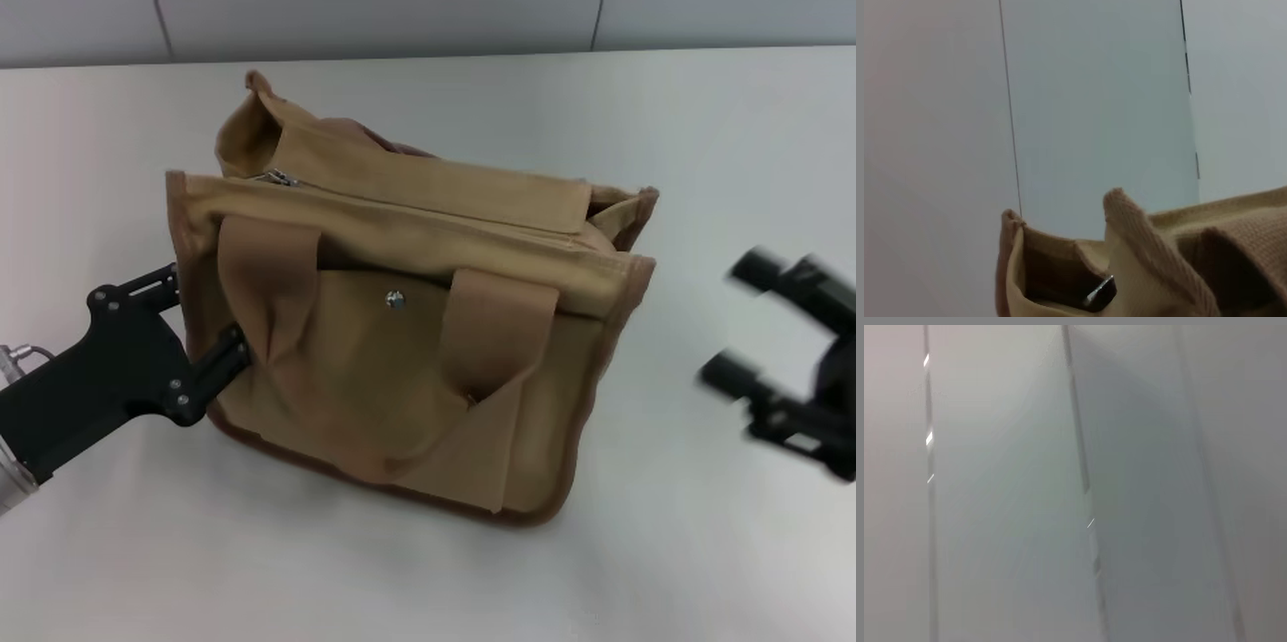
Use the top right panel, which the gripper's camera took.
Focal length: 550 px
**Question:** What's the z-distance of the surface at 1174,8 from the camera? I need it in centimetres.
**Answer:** 96.5 cm

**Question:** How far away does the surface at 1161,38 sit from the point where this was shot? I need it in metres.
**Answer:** 0.932 m

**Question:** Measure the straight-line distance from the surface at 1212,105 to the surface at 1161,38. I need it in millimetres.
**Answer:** 144 mm

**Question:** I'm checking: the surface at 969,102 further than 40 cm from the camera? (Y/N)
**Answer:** Y

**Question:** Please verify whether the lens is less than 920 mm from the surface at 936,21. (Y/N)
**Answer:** Y

